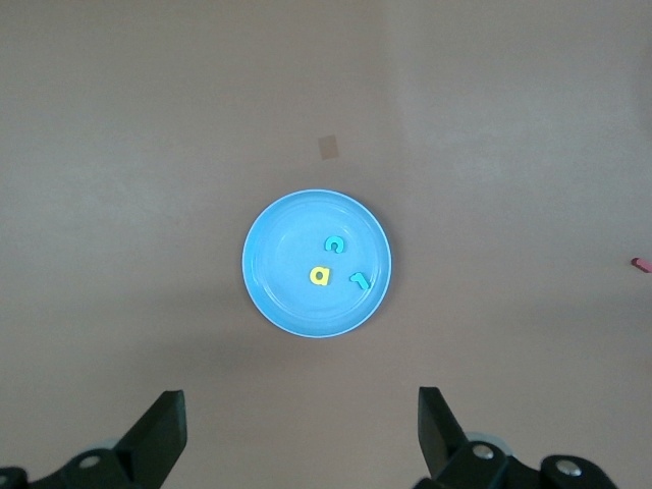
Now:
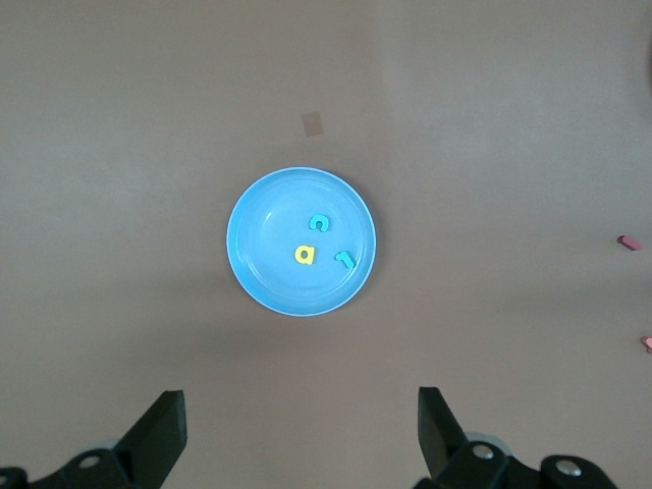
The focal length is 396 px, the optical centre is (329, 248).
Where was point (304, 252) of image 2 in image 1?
[319, 273]
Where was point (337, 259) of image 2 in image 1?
[352, 280]
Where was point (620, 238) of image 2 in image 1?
[634, 261]
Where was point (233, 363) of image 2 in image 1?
[246, 384]
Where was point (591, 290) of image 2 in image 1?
[605, 312]
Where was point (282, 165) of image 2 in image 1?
[298, 187]
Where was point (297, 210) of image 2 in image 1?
[313, 231]
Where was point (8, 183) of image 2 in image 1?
[26, 204]
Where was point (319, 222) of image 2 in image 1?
[334, 244]
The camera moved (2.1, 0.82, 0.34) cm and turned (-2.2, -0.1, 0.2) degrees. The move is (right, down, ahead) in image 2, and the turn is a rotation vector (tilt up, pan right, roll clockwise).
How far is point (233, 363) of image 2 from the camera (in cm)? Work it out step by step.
Match in image 1: (246, 384)
Lens distortion: small
Without the rotation = (246, 384) rotated by (2.2, 0.1, -0.2) degrees = (248, 367)
Parallax in x = 248 - 233 = 15 px
Pixels from centre = 248 - 329 = -81 px
Depth = (focal length × move right - pixels from centre × move ahead) / parallax = (396 × 2.1 - (-81) × 0.34) / 15 = (831.6 - (-27.54)) / 15 = 859.14 / 15 = 57.3 cm
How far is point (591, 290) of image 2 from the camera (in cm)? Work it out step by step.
Match in image 1: (605, 312)
Lens distortion: small
Without the rotation = (605, 312) rotated by (2.2, 0.1, -0.2) degrees = (605, 296)
Parallax in x = 605 - 591 = 14 px
Pixels from centre = 605 - 329 = 276 px
Depth = (focal length × move right - pixels from centre × move ahead) / parallax = (396 × 2.1 - 276 × 0.34) / 14 = (831.6 - 93.84) / 14 = 737.76 / 14 = 52.7 cm
